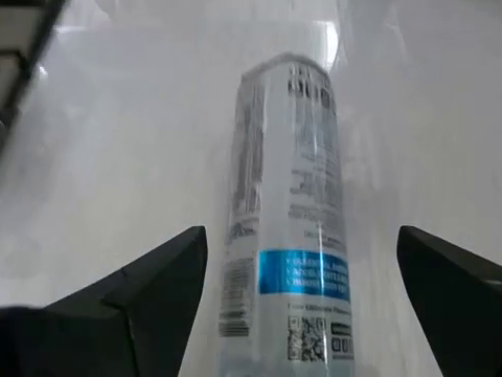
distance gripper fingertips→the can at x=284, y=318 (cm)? 2.9
